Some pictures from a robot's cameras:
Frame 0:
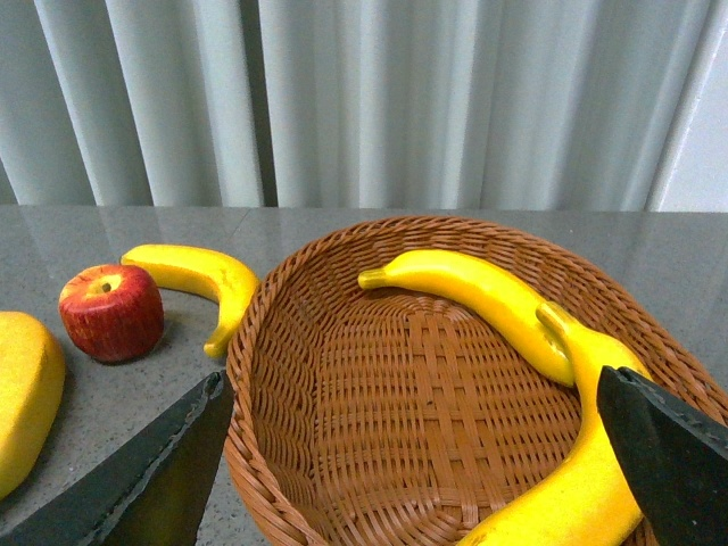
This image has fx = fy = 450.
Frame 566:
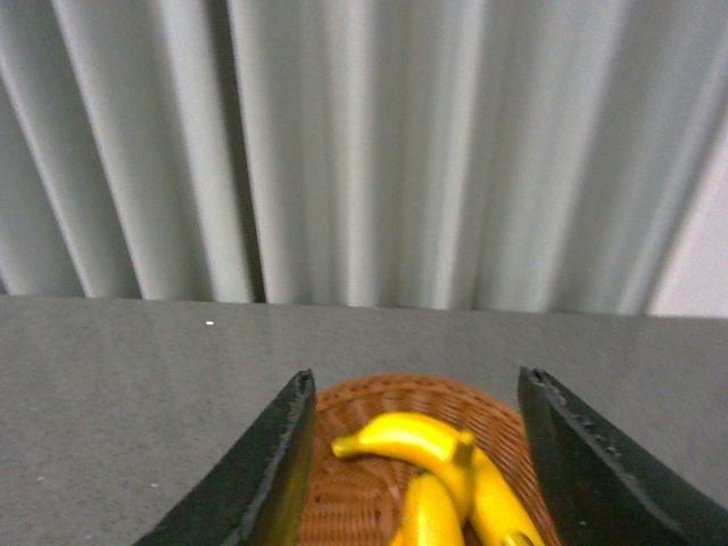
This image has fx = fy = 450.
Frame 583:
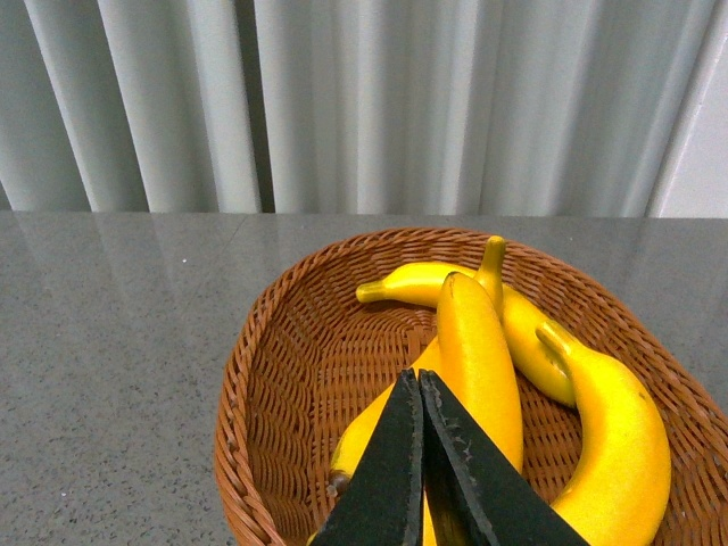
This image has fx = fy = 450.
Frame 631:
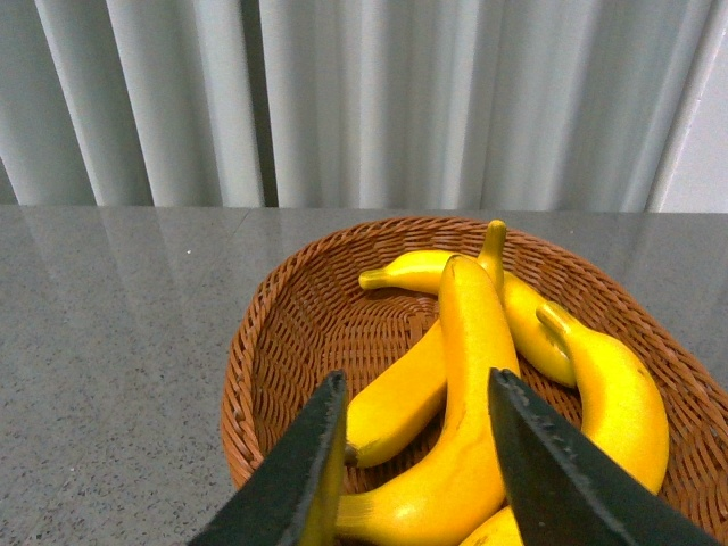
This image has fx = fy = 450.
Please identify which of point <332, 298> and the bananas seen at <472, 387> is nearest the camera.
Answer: bananas seen at <472, 387>
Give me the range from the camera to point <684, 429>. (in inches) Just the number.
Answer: 9.2
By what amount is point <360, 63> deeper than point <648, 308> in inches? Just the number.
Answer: 5.5
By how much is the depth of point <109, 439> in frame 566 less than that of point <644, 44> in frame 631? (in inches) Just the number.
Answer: 4.6
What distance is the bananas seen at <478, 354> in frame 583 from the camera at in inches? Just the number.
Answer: 9.7
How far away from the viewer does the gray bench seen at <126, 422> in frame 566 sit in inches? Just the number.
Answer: 17.6
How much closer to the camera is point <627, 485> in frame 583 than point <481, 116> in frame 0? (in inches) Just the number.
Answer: 15.2
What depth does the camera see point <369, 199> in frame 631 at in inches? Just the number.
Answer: 25.0
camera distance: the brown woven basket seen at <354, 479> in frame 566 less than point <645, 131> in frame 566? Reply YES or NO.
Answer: YES
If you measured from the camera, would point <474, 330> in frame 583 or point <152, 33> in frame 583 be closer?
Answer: point <474, 330> in frame 583
